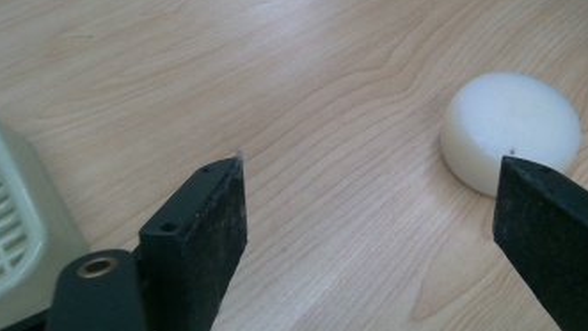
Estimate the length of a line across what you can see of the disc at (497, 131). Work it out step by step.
Actual size ≈ 6.6 cm
Edges: (443, 151), (570, 106)
Size in the image = √((570 − 443)² + (151 − 106)²) = 135 px
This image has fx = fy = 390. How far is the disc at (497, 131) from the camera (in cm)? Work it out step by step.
Distance from the camera = focal length × actual size ÷ size in the image = 390 × 6.6 ÷ 135 = 19.1 cm
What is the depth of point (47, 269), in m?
0.16
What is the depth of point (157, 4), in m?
0.29
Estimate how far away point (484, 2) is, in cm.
29.0
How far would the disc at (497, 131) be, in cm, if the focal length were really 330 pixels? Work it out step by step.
Distance from the camera = focal length × actual size ÷ size in the image = 330 × 6.6 ÷ 135 = 16.1 cm
